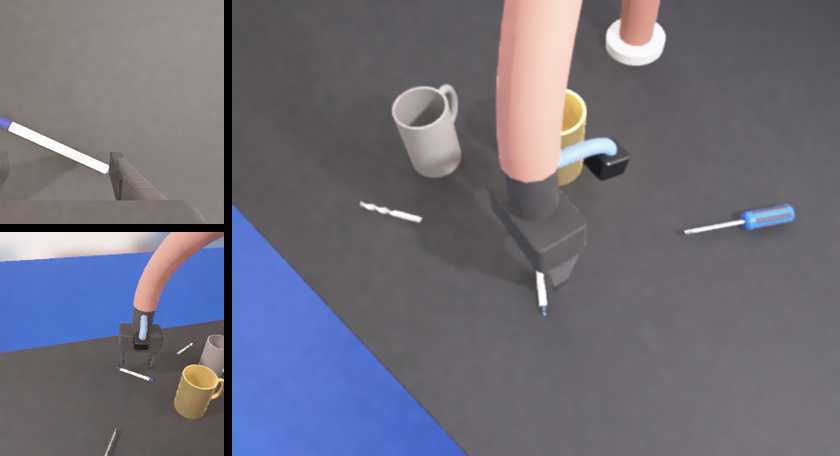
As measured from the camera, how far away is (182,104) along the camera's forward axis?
0.611 ft

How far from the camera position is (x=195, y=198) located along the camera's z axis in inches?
8.43

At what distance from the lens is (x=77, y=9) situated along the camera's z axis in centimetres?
15.2

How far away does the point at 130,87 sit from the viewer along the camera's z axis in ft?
0.57

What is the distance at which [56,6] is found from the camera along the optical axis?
0.488 feet

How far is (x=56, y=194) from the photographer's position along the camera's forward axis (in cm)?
18.6

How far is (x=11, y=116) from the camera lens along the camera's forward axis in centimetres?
16.1

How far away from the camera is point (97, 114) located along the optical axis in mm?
174
